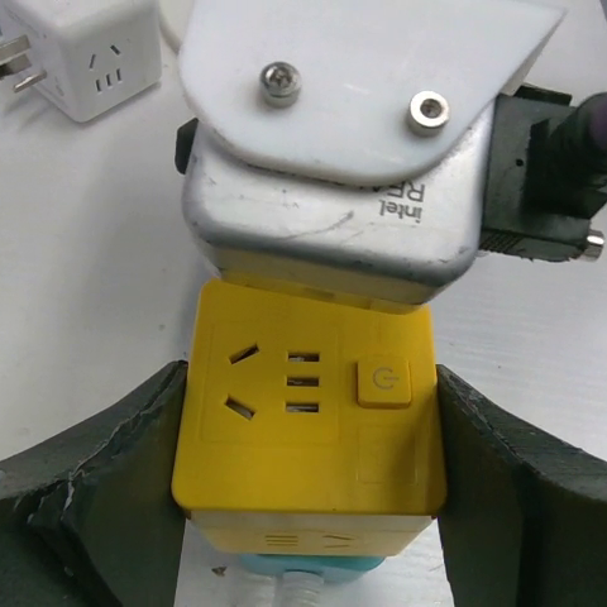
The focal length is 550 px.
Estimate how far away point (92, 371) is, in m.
0.252
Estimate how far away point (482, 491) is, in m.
0.095
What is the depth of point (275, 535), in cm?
13.6
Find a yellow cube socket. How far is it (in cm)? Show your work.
Location: (310, 477)
Edge pixels: (184, 411), (441, 444)
Span in the image = √((441 − 184)² + (444 − 411)²) = 259 px
Real span ≈ 5.6 cm
Distance from the camera = focal length × real span / span in the image = 550 × 5.6 / 259 = 11.9 cm
